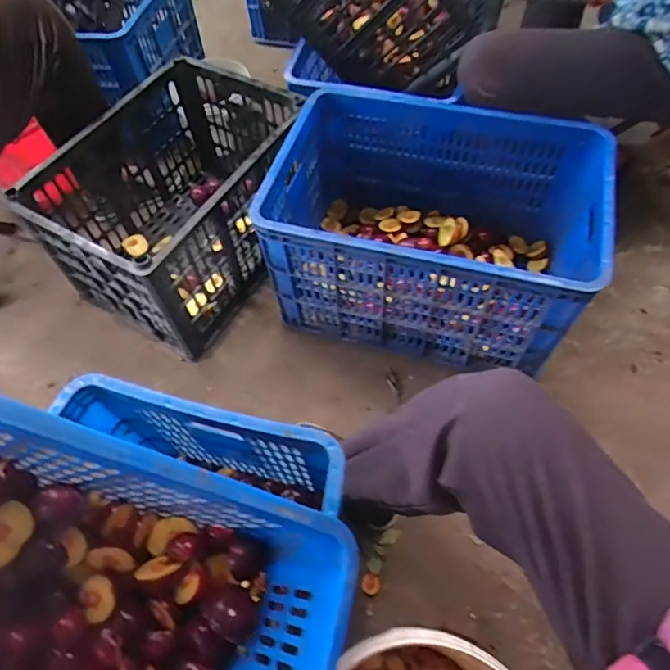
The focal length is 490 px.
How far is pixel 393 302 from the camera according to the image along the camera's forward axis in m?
0.85

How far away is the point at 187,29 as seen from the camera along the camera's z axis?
1301 mm

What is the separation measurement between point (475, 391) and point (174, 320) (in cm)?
61.7

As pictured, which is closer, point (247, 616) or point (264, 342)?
point (247, 616)

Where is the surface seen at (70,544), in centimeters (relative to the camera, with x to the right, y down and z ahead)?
(-27.4, 21.7, 50.3)

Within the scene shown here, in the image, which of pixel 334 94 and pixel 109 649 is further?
pixel 334 94

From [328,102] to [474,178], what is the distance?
0.33m

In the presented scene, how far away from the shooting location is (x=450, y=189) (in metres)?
1.04

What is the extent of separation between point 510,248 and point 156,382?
2.538 ft

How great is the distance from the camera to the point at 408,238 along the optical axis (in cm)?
101.6

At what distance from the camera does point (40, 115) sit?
3.090 ft

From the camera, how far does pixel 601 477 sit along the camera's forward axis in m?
0.41

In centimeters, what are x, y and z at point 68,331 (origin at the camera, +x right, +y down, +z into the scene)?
(-55.8, -0.8, 101.8)

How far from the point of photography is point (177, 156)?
114.6cm

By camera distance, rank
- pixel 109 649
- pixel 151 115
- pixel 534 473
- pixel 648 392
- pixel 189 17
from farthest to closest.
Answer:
1. pixel 189 17
2. pixel 151 115
3. pixel 648 392
4. pixel 109 649
5. pixel 534 473

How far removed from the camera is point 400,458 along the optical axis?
1.977 ft

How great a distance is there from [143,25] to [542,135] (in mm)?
930

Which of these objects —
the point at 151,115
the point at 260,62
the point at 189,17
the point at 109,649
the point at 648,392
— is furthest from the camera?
the point at 260,62

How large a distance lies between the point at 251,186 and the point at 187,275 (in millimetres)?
200

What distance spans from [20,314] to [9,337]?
0.244 feet

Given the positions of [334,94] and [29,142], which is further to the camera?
[29,142]

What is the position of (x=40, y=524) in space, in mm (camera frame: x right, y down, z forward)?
(-297, 191, 490)

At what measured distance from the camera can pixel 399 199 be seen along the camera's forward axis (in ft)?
3.59
